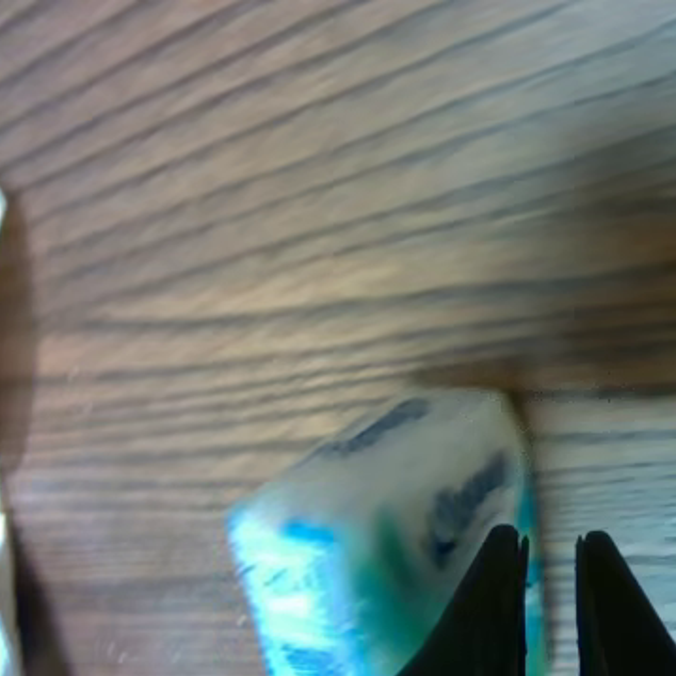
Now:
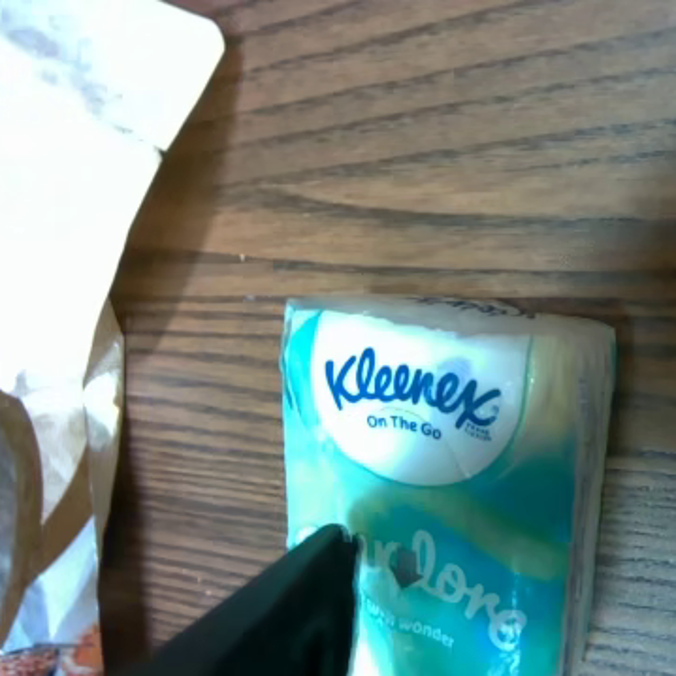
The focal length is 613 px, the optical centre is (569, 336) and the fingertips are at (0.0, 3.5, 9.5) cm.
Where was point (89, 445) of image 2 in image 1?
out of view
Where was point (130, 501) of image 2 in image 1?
[34, 596]
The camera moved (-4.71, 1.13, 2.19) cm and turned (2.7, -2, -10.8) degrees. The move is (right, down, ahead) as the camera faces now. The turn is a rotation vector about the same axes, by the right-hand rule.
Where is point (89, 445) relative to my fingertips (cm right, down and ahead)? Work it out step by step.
In image 1: out of view, so can't triangulate
Depth by eye: about 14.1 cm
Right of the camera: about -11.2 cm
Down from the camera: about 2.6 cm
Offset = (right, down, depth) - fingertips = (-11.2, 2.6, 14.1) - (0.0, 3.5, 9.5) = (-11.2, -0.9, 4.6) cm
Is that point where the fingertips would close? no
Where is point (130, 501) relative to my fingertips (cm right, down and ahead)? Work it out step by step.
In image 1: (34, 596)
Lens distortion: small
Without the rotation = (34, 596) rotated by (-2.7, 2, 10.8) degrees = (21, 520)
Parallax in x = 21 - 130 = -109 px
Pixels from centre = 21 - 569 = -548 px
Depth = (focal length * move right - pixels from centre * move ahead) / parallax = (613 * (-4.71) - (-548) * 2.19) / (-109) = (-2887.23 - (-1200.12)) / (-109) = -1687.11 / (-109) = 15.5 cm
Right of the camera: about -11.2 cm
Down from the camera: about 4.3 cm
Offset = (right, down, depth) - fingertips = (-11.2, 4.3, 15.5) - (0.0, 3.5, 9.5) = (-11.2, 0.8, 6.0) cm
Is that point where the fingertips would close? no
